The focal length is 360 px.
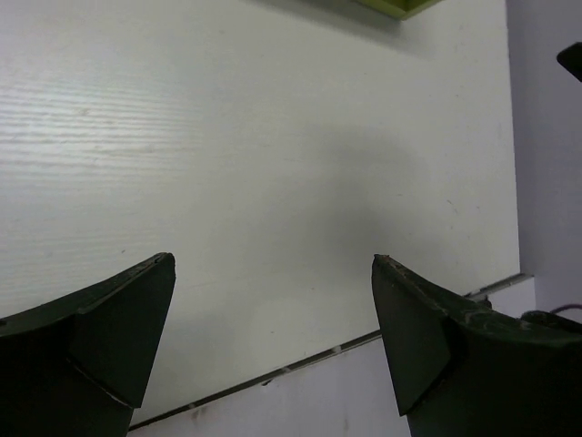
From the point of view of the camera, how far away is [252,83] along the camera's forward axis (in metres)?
0.320

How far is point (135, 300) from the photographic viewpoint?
0.113 m

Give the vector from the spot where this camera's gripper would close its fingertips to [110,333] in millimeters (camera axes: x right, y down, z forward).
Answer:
(-42, 14, -52)

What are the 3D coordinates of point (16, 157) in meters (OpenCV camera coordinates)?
(-0.166, -0.040, 0.219)

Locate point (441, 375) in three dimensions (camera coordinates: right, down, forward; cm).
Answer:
(3.7, 3.6, 8.3)

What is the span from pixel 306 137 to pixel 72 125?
0.666 ft

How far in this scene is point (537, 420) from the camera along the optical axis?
2.21 inches

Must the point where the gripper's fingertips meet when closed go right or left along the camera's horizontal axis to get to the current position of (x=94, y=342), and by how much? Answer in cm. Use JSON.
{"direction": "left", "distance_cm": 4.3}

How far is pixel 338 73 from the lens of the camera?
382 mm

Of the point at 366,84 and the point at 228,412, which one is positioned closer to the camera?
the point at 228,412

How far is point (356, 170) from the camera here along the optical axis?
39.8 centimetres

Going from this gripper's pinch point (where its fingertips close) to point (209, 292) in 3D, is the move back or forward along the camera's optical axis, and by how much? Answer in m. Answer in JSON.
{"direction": "forward", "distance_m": 0.144}

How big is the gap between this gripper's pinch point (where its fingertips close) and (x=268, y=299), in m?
0.186

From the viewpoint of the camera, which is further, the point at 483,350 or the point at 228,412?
the point at 228,412

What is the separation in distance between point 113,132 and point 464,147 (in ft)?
1.604

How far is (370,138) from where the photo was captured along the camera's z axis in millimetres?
412

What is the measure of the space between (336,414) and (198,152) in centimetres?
29.9

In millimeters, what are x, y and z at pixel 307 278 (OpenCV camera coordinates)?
(23, 56, 355)

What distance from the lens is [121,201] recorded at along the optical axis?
0.254 m

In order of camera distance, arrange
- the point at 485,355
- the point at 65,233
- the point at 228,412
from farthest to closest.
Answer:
the point at 228,412
the point at 65,233
the point at 485,355

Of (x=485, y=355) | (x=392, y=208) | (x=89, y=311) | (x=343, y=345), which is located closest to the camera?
(x=485, y=355)

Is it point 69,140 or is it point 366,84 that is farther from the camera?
point 366,84

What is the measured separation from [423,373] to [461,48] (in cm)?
58.4

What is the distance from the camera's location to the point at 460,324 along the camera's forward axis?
0.075m

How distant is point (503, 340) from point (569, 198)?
2.387 feet

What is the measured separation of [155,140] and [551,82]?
2.257ft

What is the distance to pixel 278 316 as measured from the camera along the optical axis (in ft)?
1.095
